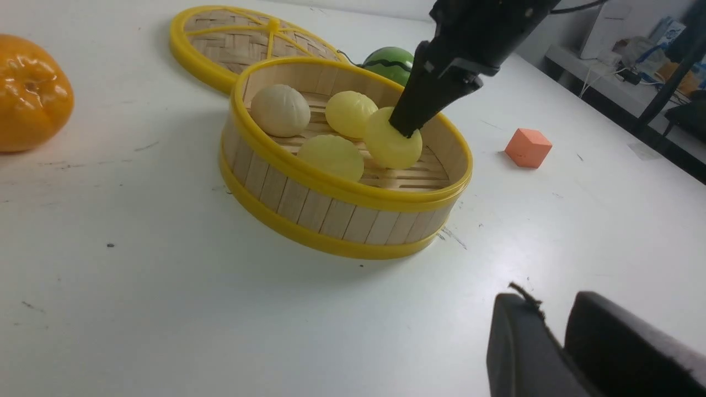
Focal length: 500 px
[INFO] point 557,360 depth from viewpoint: 8.9 cm
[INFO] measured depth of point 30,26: 50.4 cm
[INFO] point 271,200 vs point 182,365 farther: Point 271,200
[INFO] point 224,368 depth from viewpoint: 29.1 cm
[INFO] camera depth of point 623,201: 66.0 cm
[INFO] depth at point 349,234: 38.7 cm
